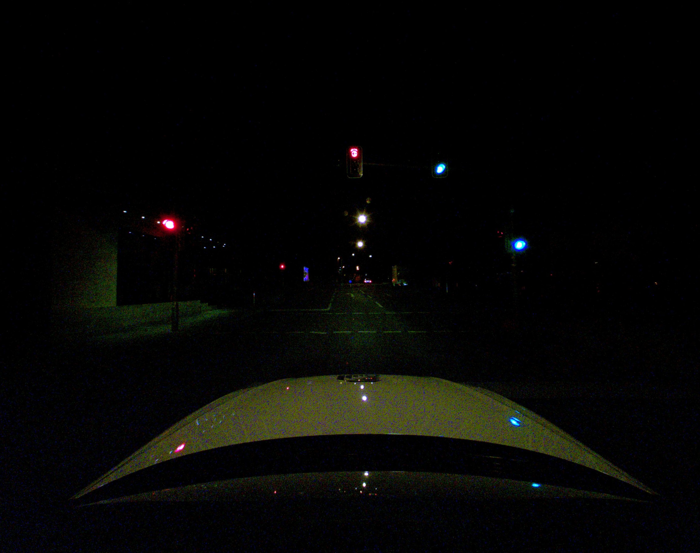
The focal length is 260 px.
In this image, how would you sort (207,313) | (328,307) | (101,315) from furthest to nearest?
(328,307)
(207,313)
(101,315)

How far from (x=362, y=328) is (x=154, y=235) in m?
7.52

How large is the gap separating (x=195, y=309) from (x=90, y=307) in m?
4.22

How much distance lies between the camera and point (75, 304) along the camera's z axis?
6.25 m

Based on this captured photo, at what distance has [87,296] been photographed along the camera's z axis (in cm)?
653

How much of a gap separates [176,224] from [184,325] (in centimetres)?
314

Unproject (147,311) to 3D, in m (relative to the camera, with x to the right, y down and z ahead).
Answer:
(-6.63, 1.15, 8.39)

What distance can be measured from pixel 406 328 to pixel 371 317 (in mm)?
2514

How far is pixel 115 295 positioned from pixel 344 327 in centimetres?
645

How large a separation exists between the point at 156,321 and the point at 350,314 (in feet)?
22.2

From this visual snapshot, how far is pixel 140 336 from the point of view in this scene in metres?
6.77

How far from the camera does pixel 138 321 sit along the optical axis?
807 centimetres

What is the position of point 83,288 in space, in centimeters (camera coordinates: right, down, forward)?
(-670, 34, 646)

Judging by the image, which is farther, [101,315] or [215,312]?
[215,312]

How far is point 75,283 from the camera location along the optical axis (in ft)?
20.6

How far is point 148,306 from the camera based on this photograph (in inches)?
333

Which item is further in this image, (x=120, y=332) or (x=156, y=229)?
(x=156, y=229)

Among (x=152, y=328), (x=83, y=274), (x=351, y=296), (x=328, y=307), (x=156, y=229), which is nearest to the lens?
(x=83, y=274)

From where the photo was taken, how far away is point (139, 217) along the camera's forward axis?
282 inches

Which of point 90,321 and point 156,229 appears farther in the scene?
point 156,229

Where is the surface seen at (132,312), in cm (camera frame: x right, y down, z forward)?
(-666, 109, 784)

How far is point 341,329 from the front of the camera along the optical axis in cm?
759

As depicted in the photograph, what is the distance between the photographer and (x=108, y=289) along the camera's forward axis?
23.4 feet
